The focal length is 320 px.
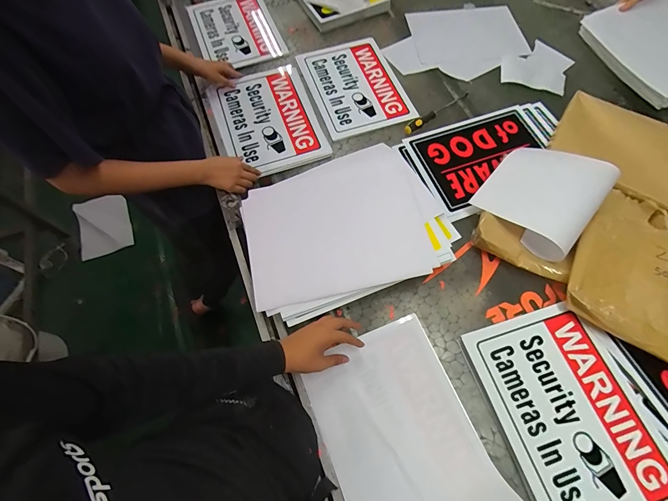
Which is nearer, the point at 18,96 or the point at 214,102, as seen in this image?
the point at 18,96

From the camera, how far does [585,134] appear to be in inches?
33.59

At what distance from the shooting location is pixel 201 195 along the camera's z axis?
2.425ft

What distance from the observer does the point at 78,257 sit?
65.94 inches

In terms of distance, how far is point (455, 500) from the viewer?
0.508 metres

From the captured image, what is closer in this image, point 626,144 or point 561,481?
point 561,481

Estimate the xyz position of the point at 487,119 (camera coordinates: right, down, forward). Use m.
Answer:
(0.422, -0.359, 0.893)

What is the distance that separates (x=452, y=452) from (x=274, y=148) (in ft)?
2.543

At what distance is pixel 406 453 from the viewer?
56.1 cm

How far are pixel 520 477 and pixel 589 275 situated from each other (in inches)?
15.84

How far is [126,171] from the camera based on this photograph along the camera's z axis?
62.0 centimetres

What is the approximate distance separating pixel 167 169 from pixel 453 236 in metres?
0.610

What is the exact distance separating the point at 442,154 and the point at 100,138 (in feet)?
2.532

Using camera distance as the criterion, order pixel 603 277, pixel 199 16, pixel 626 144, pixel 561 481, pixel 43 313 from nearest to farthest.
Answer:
pixel 561 481, pixel 603 277, pixel 626 144, pixel 199 16, pixel 43 313

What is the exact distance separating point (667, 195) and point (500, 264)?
1.472 feet

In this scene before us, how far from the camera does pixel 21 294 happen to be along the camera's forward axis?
1547 mm

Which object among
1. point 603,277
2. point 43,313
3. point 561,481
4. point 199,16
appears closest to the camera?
point 561,481

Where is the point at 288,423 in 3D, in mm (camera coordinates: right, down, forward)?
(-72, 276, 517)

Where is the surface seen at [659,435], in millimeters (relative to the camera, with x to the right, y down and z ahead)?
(578, 329, 576)

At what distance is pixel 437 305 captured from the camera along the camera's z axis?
68.5 cm

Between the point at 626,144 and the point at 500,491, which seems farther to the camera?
the point at 626,144

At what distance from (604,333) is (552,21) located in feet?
3.434

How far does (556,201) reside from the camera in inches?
27.91
